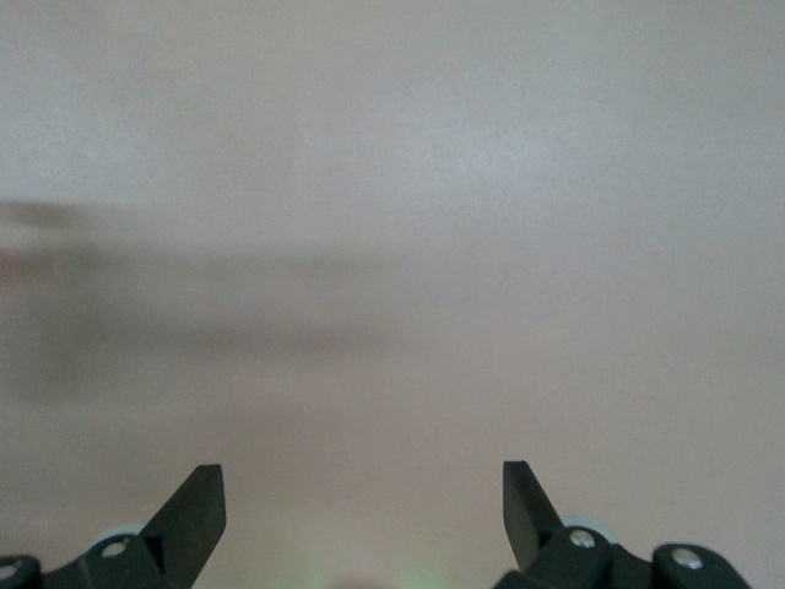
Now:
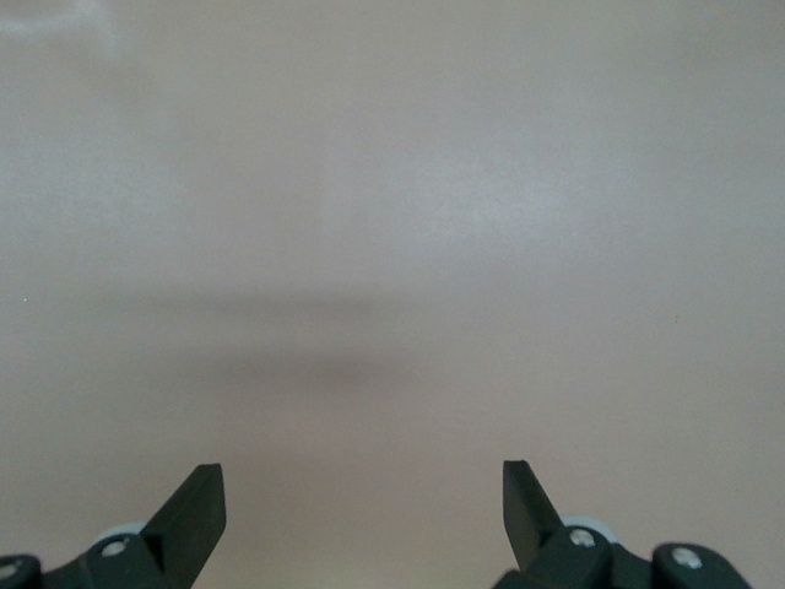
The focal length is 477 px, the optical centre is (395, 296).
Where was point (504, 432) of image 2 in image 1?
[491, 392]
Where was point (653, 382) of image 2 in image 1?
[642, 338]
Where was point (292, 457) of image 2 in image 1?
[272, 421]
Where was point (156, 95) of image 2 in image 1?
[102, 29]
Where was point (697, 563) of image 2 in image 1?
on the gripper
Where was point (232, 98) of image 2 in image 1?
[190, 34]
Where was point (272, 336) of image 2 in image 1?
[247, 298]
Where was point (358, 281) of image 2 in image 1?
[336, 237]
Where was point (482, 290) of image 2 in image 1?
[468, 245]
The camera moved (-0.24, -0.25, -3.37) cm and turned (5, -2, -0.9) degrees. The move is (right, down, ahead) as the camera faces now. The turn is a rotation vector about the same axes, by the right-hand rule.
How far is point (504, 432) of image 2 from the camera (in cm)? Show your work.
In image 1: (491, 392)
Lens distortion: small
With the camera's turn undone = (491, 392) rotated by (-5, 2, 0.9) degrees = (509, 439)
Shift in y = 439 - 432 = 7 px, too small to triangulate
Depth by eye ≈ 64.2 cm
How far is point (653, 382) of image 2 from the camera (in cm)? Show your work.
In image 1: (642, 338)
Lens distortion: small
With the camera's turn undone = (642, 338) rotated by (-5, 2, 0.9) degrees = (666, 386)
Shift in x = 666 - 653 = 13 px
Pixels from centre = 666 - 395 = 271 px
Depth = (focal length · move right - pixels from centre · move ahead) / shift = (477 · (-0.24) - 271 · (-3.37)) / 13 = (-114.48 - (-913.27)) / 13 = 798.79 / 13 = 61.4 cm
